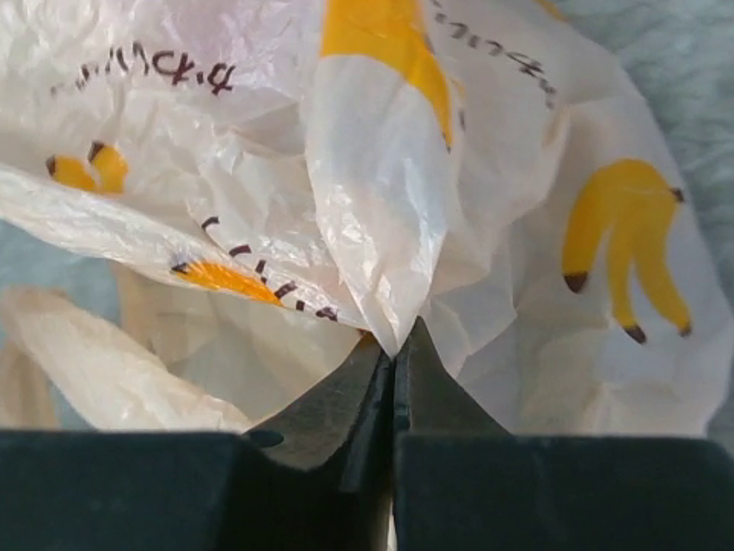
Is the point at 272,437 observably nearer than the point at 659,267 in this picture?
Yes

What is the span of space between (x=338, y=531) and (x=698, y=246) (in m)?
0.20

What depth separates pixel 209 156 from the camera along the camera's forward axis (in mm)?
146

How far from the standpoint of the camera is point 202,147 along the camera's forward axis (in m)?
0.15

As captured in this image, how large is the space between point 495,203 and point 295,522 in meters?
0.11

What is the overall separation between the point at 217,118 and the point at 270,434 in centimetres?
9.6

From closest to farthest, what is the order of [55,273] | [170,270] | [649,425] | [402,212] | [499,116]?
[402,212] < [170,270] < [499,116] < [649,425] < [55,273]

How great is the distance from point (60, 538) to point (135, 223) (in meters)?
0.12

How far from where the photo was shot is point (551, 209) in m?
0.20

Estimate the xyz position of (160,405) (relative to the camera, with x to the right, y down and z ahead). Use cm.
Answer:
(-6.1, 3.8, 18.5)

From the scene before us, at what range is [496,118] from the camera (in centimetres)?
16.4

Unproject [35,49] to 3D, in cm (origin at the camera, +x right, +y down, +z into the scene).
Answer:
(-9.4, -6.5, 17.7)

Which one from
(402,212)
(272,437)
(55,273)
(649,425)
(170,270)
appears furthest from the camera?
(55,273)

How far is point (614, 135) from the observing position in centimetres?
19.7

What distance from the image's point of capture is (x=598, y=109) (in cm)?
19.7

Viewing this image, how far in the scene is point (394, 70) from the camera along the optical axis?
123 mm

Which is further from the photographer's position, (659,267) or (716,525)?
(659,267)

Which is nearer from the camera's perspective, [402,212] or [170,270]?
[402,212]

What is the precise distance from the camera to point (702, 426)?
199 millimetres

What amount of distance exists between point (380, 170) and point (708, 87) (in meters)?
0.17

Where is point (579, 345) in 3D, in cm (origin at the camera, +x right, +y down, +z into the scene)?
(7.0, 2.3, 19.2)

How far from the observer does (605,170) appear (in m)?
0.20

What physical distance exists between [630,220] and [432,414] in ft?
0.45
